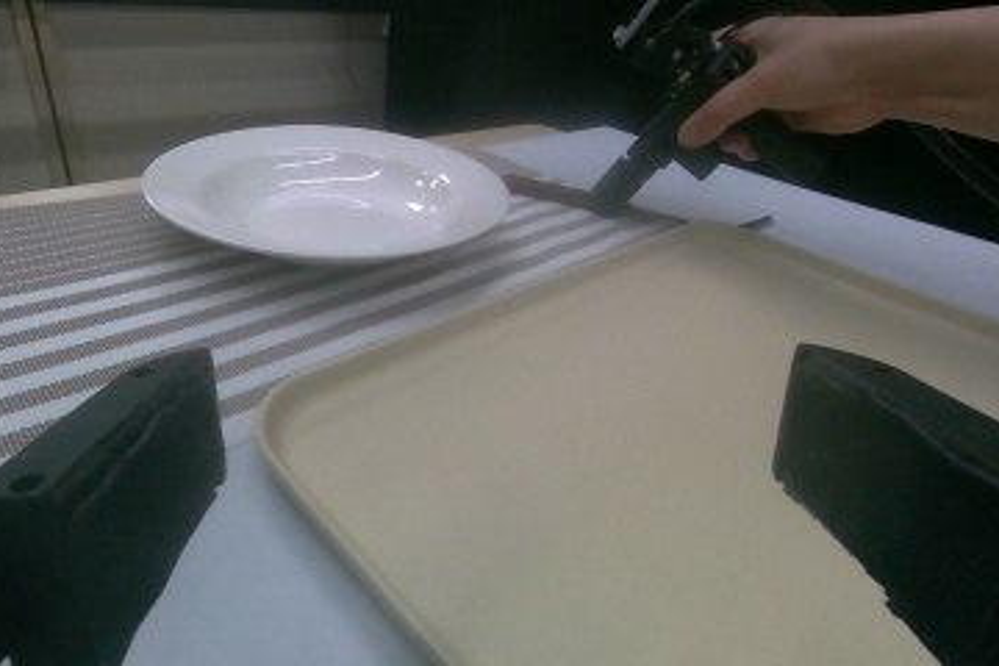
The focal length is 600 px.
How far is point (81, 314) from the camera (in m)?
0.28
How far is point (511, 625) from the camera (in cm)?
17.0
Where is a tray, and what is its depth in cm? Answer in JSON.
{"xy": [628, 417], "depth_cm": 25.4}
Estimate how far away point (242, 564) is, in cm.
18.1
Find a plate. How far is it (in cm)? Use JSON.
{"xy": [323, 192], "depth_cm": 41.7}
